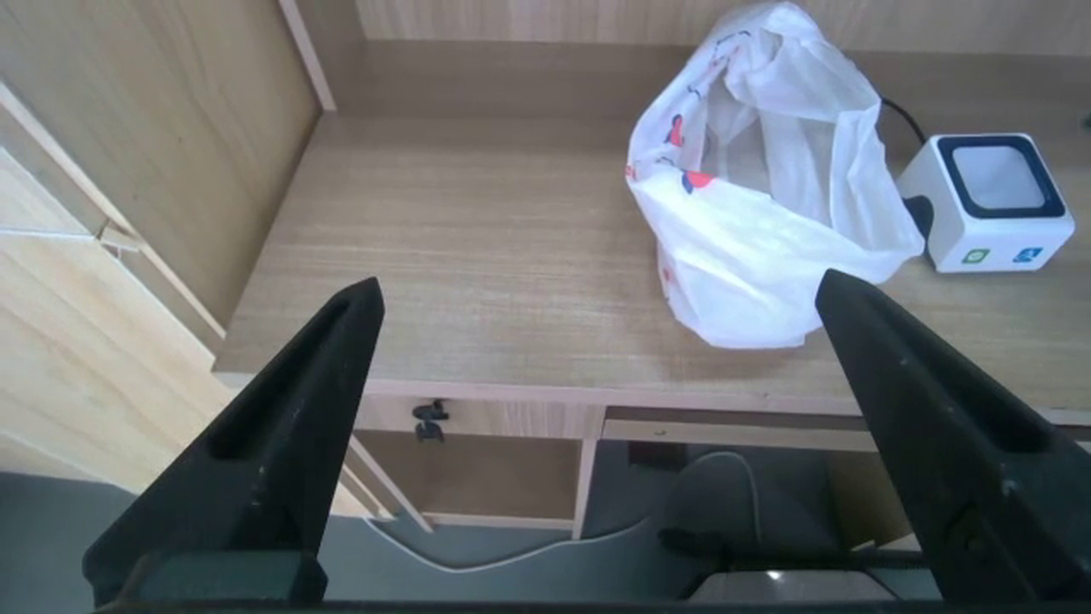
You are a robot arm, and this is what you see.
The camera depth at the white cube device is 19 in.
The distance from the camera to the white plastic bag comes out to 22 in.
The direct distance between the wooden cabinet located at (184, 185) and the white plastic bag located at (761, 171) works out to 20 in.
